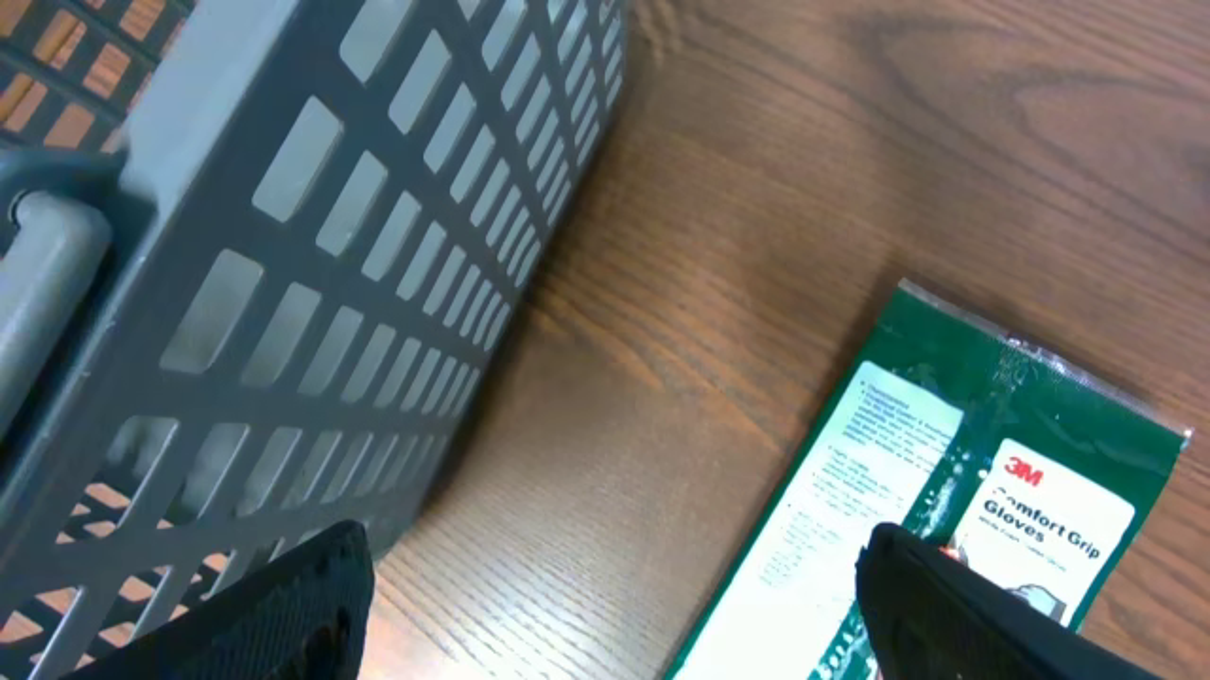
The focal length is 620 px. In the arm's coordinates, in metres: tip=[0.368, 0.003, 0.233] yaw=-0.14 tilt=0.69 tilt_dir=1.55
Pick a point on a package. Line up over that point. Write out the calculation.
Package: pixel (976, 444)
Where the gripper would land: (650, 507)
Error right in the picture ≈ 0.151 m
Error up in the picture ≈ 0.030 m
Picture right, in the arm's axes = (cos(yaw), sin(yaw)) = (cos(-0.14), sin(-0.14)) = (0.990, -0.140)
Picture up, in the arm's axes = (-sin(yaw), cos(yaw)) = (0.140, 0.990)
Move = error right * picture right + error up * picture up = 0.151 * (0.990, -0.140) + 0.030 * (0.140, 0.990) = (0.154, 0.009) m
Target = tip + move = (0.368, 0.003) + (0.154, 0.009) = (0.522, 0.012) m
Distance to move = sqrt(0.154^2 + 0.009^2) = 0.154 m
Already lined up (within 0.02 m)? 0.154 >= 0.02, so no
